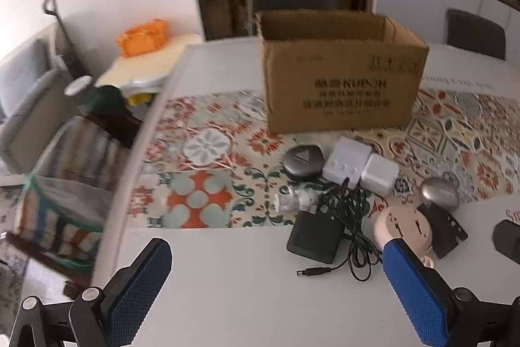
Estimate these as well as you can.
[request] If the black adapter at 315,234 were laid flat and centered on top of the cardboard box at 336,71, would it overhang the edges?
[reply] no
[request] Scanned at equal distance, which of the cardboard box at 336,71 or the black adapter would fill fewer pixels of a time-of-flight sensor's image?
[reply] the black adapter
